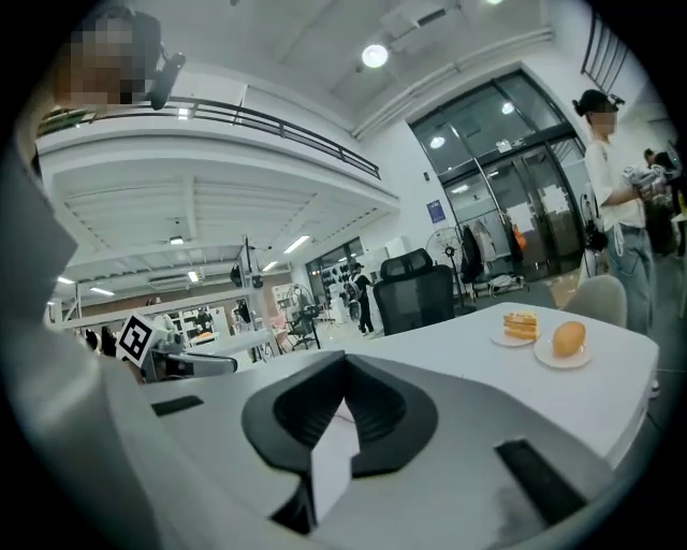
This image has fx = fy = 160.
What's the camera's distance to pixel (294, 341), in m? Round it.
3.7 metres
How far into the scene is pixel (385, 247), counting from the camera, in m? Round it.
3.6 metres
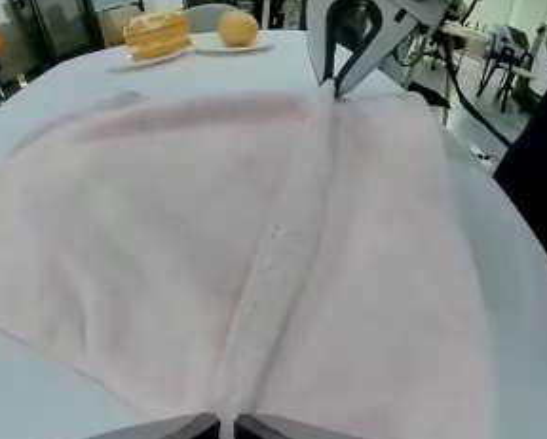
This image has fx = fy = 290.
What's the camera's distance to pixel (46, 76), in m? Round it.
0.5 metres
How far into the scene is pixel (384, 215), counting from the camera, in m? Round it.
0.2 metres
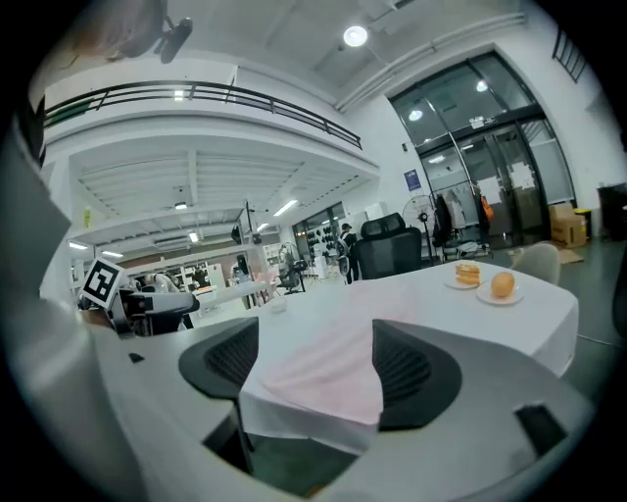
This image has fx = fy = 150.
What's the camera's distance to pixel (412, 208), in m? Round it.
2.9 metres
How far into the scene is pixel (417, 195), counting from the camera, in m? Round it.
2.9 metres
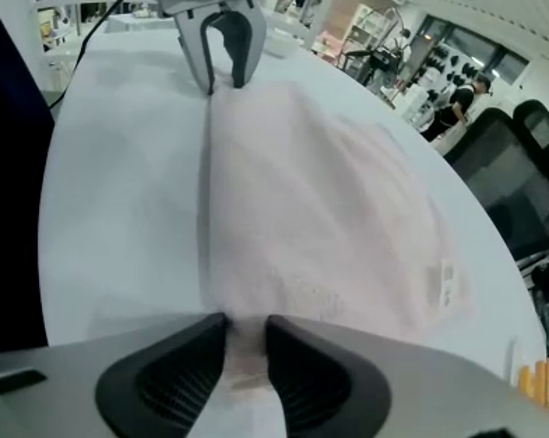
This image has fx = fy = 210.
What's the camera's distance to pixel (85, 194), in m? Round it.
0.1 metres
